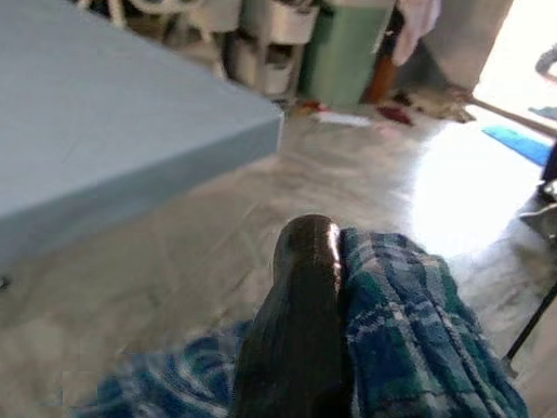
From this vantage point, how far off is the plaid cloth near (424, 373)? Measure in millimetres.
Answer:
60
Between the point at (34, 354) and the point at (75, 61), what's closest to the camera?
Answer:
point at (75, 61)
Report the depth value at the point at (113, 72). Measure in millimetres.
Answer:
500
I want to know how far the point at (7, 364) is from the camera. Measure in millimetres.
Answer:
921
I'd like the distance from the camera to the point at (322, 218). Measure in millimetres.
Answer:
99
